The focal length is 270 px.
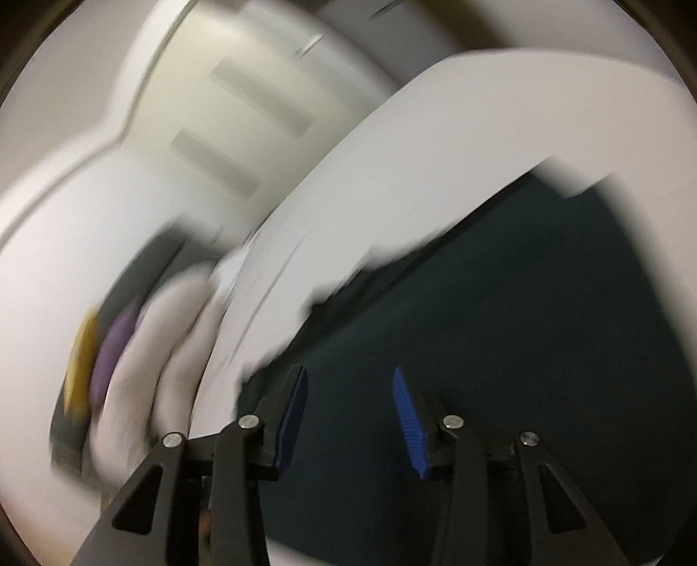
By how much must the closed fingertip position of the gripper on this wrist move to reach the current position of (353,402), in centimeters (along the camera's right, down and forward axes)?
(0.2, 3.1, 4.1)

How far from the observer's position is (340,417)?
16.9 cm

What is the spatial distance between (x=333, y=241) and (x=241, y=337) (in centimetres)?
32.2

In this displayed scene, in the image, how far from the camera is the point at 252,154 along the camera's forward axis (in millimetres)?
1949

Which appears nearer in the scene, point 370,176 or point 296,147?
point 370,176

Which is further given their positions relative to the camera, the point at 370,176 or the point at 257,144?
the point at 257,144

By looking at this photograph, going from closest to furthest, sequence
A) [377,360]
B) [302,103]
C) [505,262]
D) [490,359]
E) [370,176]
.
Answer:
1. [490,359]
2. [505,262]
3. [377,360]
4. [370,176]
5. [302,103]

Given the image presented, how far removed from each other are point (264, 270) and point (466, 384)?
0.680 metres

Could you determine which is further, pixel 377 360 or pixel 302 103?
pixel 302 103

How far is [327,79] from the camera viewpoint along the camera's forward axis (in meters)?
1.499

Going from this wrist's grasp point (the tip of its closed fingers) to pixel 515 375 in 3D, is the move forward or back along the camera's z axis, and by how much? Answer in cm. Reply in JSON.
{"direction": "back", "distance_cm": 2.6}

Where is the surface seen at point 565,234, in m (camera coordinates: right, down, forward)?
(0.124, -0.038, 0.113)

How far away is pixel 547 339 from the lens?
0.324 ft

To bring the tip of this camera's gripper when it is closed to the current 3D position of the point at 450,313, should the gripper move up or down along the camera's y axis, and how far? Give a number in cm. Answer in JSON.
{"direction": "up", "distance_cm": 2.9}

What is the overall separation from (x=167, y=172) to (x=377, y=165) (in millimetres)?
2632

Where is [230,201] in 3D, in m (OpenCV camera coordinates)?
(-1.155, -0.969, 2.294)

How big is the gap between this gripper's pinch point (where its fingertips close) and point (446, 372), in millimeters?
51

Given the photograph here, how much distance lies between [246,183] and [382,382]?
249.1 cm

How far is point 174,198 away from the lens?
2.002 meters

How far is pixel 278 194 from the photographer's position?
225.1 centimetres

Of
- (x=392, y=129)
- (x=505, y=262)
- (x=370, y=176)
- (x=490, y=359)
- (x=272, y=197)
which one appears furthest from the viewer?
(x=272, y=197)

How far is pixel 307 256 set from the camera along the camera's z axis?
479 mm

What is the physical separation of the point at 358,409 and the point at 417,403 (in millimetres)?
83

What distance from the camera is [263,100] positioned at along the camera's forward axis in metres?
1.596

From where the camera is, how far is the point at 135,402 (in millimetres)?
541

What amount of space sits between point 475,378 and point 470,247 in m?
0.096

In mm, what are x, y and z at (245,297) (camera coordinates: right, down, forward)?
(-307, -10, 756)
